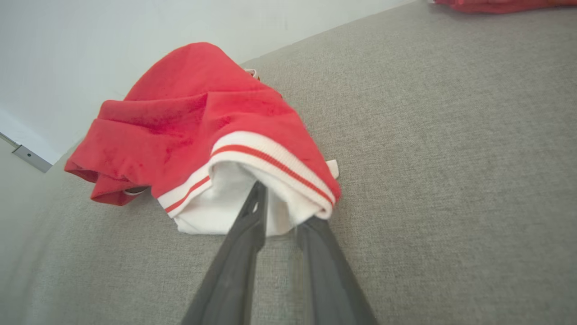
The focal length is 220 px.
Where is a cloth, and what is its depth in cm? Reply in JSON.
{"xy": [239, 129], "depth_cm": 9.6}
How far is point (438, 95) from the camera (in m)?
0.15
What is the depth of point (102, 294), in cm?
16.7
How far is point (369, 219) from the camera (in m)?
0.12
